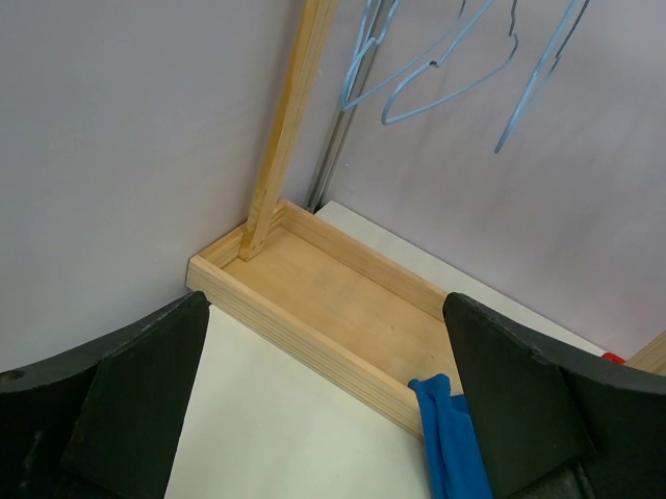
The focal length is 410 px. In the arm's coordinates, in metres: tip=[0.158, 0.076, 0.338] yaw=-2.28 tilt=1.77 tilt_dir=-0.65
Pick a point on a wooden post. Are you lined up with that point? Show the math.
Wooden post: pixel (315, 38)
Spot straight below the gripper: below the image
Offset right in the image ≈ -0.025 m
Offset up in the image ≈ 0.398 m
Image right, in the arm's axes = (cos(yaw), sin(yaw)) = (cos(-2.28), sin(-2.28)) = (-0.651, -0.759)
Image up, in the arm's axes = (-sin(yaw), cos(yaw)) = (0.759, -0.651)
Move = offset right × image right + offset up × image up = -0.025 × (-0.651, -0.759) + 0.398 × (0.759, -0.651) = (0.318, -0.240) m
Target = tip + move = (0.158, 0.076) + (0.318, -0.240) = (0.476, -0.164) m
Distance to move = √(0.318² + (-0.240)²) = 0.398 m
Lined up (within 0.02 m)? 0.398 ≥ 0.02, so no
